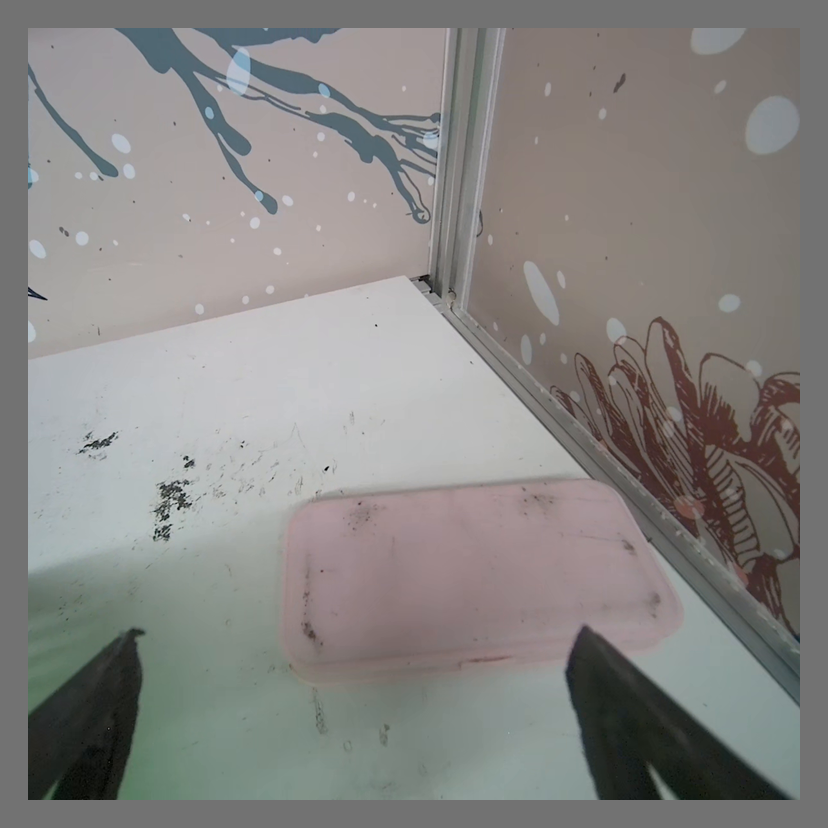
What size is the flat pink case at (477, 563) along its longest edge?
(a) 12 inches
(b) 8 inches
b
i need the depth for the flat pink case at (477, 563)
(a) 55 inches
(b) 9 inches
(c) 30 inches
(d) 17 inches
b
